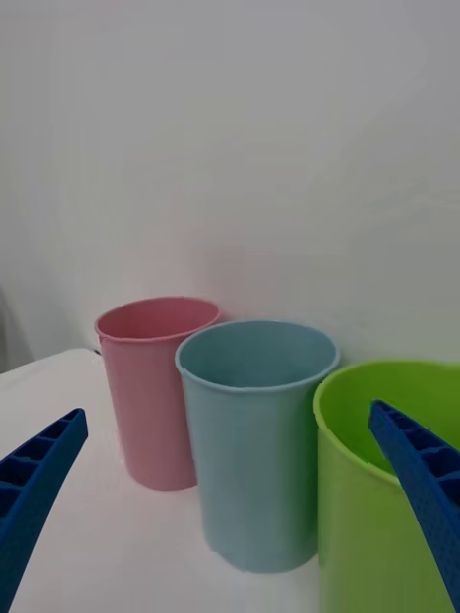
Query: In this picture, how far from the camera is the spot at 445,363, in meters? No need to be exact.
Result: Around 0.34 meters.
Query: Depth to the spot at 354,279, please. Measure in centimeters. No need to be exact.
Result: Around 39 centimeters.
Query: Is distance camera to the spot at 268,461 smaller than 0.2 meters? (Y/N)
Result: N.
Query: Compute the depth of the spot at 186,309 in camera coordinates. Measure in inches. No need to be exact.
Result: Around 23 inches.
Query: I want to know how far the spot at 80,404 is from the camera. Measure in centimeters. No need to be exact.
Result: Around 72 centimeters.
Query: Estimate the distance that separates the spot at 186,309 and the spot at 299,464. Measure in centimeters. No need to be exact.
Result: Around 30 centimeters.
